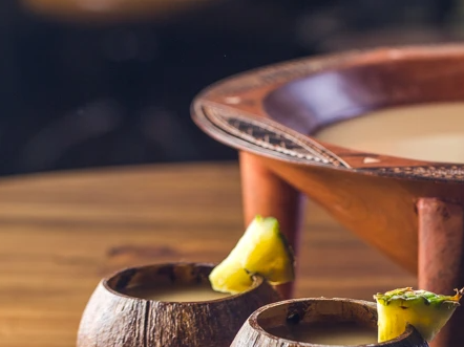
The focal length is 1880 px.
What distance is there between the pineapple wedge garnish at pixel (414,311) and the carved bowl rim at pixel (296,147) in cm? Approximately 20.1 centimetres
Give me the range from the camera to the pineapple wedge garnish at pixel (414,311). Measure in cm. Approximately 102.3 centimetres
